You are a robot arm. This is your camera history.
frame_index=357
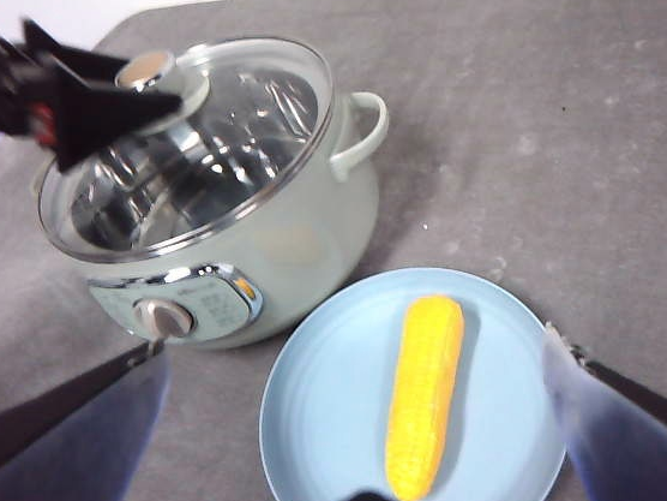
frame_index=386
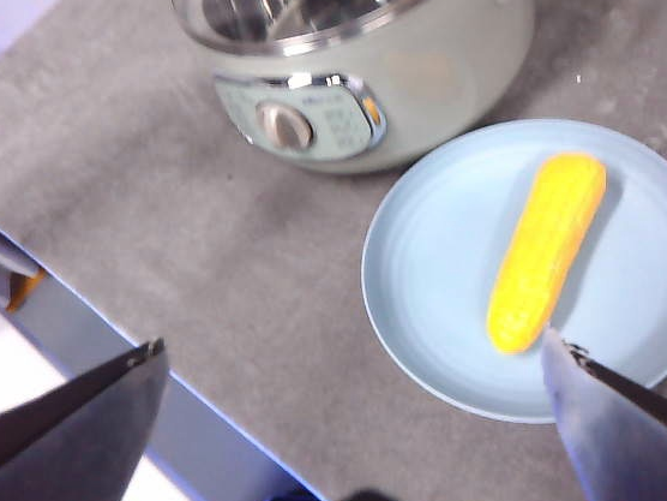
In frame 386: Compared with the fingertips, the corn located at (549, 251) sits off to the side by 10.6cm to the right.
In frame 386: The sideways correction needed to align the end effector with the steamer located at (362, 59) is 0.2cm to the right.
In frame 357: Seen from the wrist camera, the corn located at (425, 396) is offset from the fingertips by 4.0cm to the right.
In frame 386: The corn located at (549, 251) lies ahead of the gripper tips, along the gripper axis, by 16.6cm.
